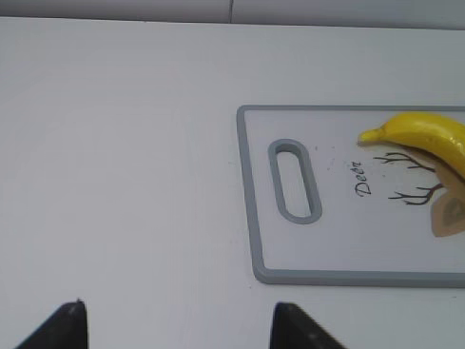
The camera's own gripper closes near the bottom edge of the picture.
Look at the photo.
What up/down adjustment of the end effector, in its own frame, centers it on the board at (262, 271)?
10.6 centimeters down
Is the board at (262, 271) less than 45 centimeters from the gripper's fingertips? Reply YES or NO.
YES
